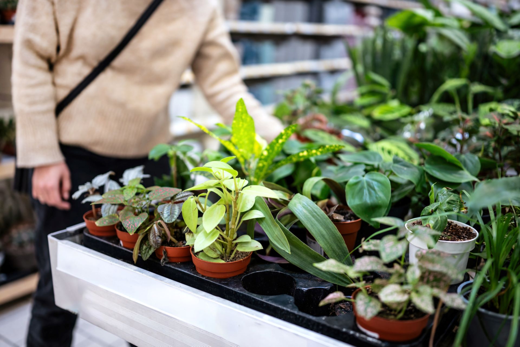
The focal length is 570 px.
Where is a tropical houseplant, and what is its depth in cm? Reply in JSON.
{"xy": [396, 289], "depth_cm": 71.6}
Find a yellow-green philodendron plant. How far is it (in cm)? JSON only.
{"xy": [224, 215], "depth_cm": 90.4}
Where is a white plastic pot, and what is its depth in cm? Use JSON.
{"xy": [445, 247], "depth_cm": 82.8}
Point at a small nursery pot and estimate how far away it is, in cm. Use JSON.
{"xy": [390, 326], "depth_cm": 72.2}
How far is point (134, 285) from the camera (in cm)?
88.4
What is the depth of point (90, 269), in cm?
93.7
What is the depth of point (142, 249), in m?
0.901
